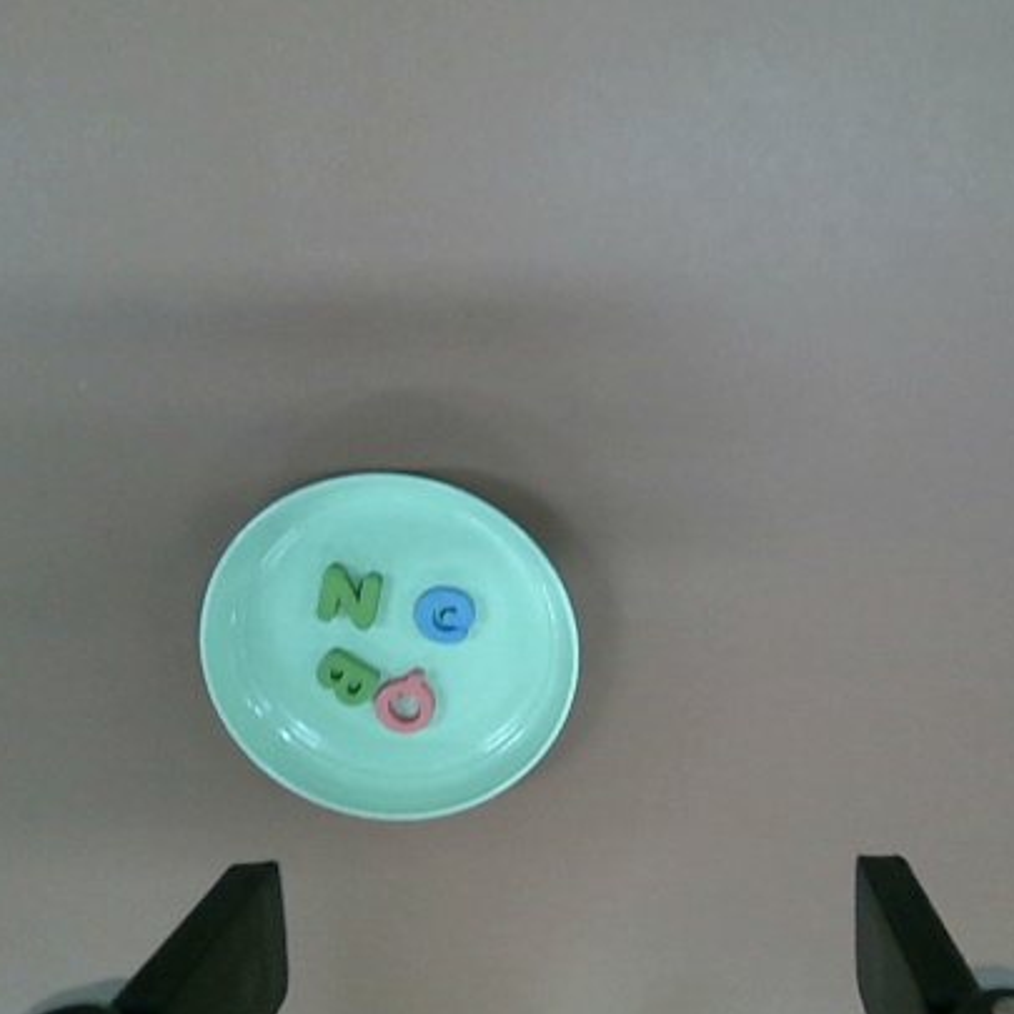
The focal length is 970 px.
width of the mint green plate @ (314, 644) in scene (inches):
7.7
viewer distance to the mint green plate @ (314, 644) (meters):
0.529
